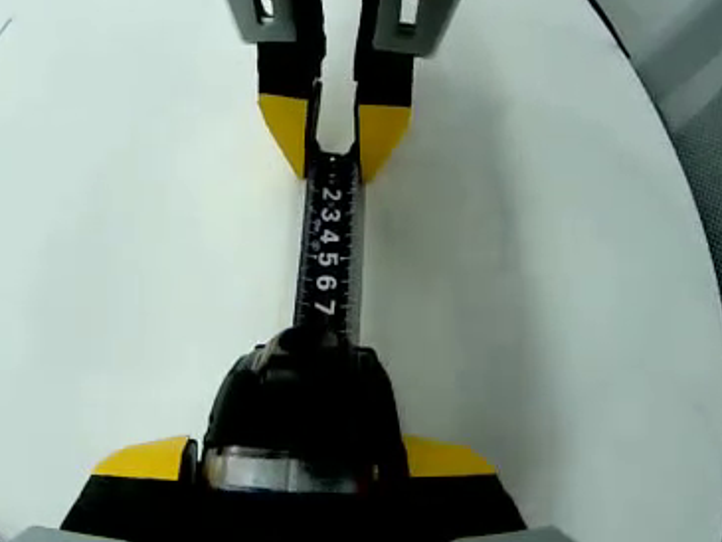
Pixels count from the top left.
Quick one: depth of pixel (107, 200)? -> 17.8 centimetres
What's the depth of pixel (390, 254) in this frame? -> 18.4 centimetres
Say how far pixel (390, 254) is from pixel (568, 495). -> 13.9 centimetres
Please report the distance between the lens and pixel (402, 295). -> 17.7 centimetres
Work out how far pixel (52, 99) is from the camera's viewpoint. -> 20.1 centimetres
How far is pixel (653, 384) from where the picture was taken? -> 17.4 centimetres
